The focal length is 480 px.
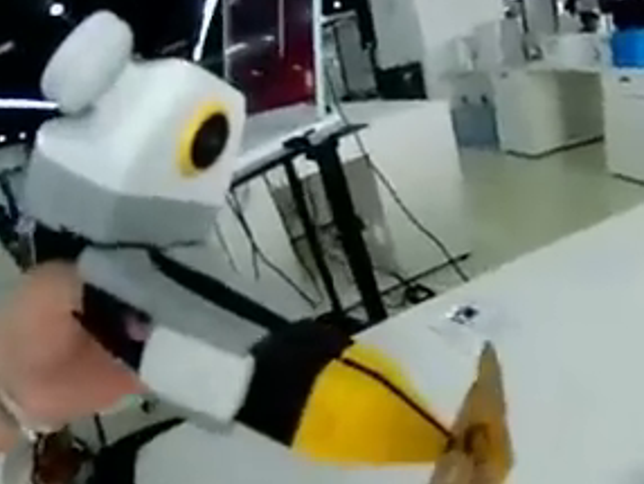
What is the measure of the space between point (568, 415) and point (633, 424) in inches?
1.53

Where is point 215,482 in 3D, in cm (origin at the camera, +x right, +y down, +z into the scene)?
(-8.5, 16.2, 29.8)

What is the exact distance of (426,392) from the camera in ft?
0.974

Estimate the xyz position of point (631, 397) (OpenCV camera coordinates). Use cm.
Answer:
(17.0, 8.4, 21.0)

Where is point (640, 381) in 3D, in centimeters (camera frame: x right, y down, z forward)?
(18.1, 7.7, 21.7)

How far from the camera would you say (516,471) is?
8.01 inches

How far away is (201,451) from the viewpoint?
0.341 meters

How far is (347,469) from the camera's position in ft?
0.854

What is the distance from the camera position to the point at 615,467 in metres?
0.175

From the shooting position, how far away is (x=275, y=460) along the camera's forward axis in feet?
0.968

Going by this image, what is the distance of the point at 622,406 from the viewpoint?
0.208 meters

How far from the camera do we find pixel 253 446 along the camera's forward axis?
0.320m

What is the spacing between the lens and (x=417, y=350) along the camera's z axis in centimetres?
34.9
